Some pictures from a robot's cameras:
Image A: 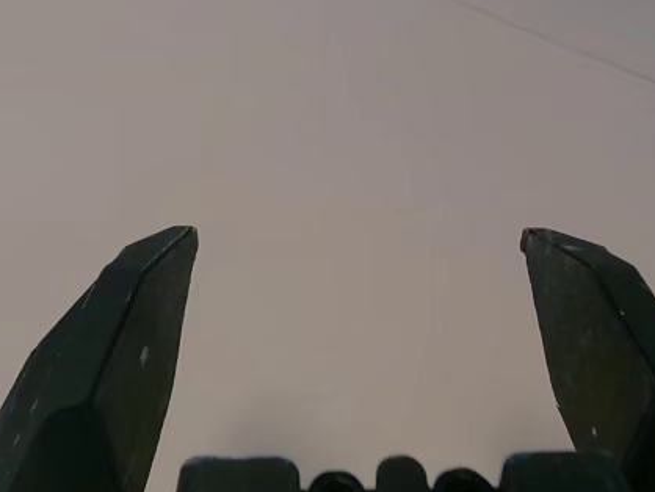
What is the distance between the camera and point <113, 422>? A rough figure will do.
82 millimeters
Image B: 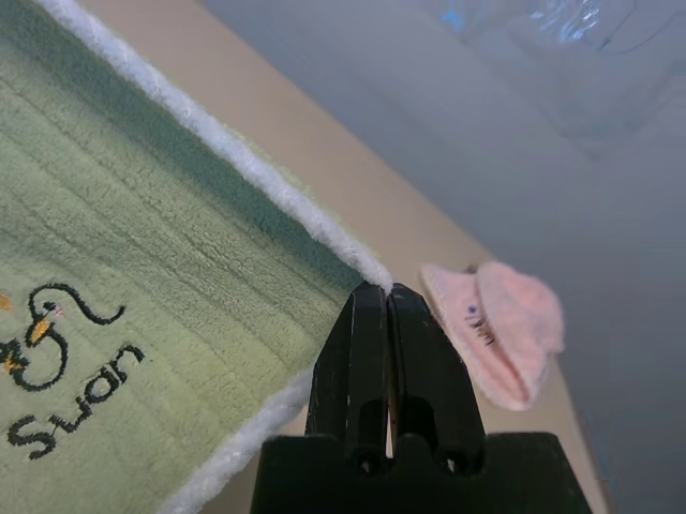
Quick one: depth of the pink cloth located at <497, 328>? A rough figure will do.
547 millimeters
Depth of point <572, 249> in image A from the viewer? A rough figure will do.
110 millimeters
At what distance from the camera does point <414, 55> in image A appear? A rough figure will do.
388 millimeters
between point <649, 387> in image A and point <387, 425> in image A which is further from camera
point <387, 425> in image A
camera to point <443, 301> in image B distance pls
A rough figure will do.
575 millimeters
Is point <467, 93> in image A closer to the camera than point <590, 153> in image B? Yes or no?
yes
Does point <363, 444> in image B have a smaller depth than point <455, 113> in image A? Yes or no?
yes
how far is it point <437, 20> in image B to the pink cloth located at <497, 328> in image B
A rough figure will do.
576 millimeters
